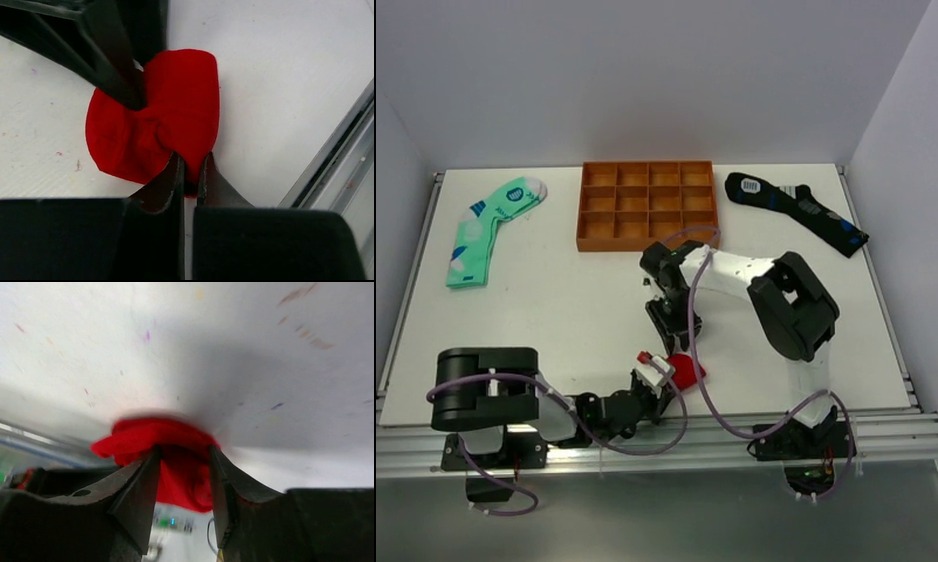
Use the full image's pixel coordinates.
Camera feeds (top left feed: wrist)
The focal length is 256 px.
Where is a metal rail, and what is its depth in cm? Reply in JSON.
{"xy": [365, 163], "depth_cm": 18.7}
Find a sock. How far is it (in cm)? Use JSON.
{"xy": [163, 118], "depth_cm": 13.7}
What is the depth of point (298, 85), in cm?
20.8
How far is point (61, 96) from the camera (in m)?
0.174
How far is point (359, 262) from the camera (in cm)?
3.0
